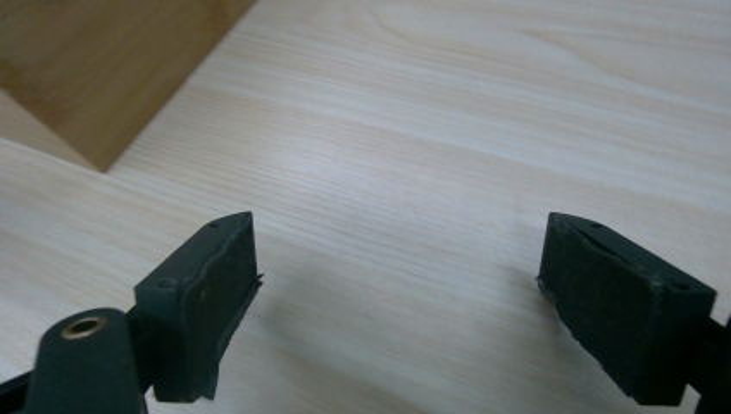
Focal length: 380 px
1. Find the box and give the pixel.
(106, 71)
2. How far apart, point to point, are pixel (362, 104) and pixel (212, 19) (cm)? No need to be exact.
~8 cm
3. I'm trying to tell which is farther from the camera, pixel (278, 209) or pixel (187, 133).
pixel (187, 133)
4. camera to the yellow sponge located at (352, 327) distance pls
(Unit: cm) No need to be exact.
can't see any yellow sponge
